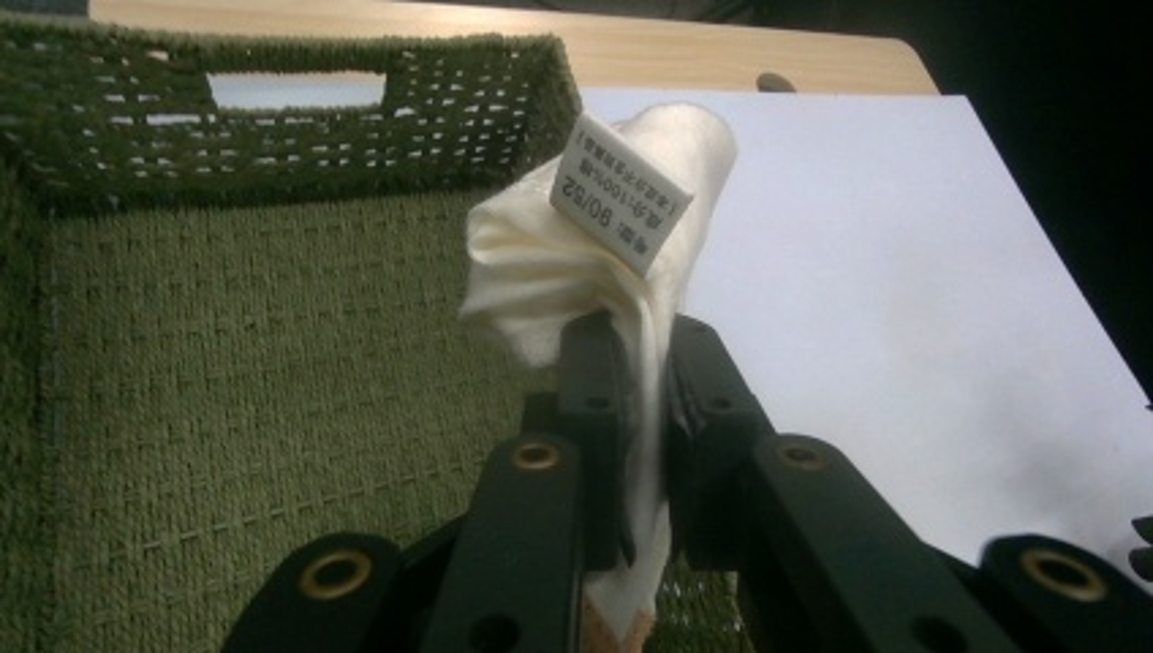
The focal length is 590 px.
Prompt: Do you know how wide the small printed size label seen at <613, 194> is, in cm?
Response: 1.5 centimeters or so.

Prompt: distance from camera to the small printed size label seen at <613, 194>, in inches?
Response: Depth: 3.6 inches.

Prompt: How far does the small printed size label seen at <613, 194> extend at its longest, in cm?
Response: 2.1 centimeters or so.

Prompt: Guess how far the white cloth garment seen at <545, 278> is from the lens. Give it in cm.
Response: About 10.6 centimeters from the camera.

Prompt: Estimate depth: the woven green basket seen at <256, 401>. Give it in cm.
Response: I'd estimate 29.7 centimeters.

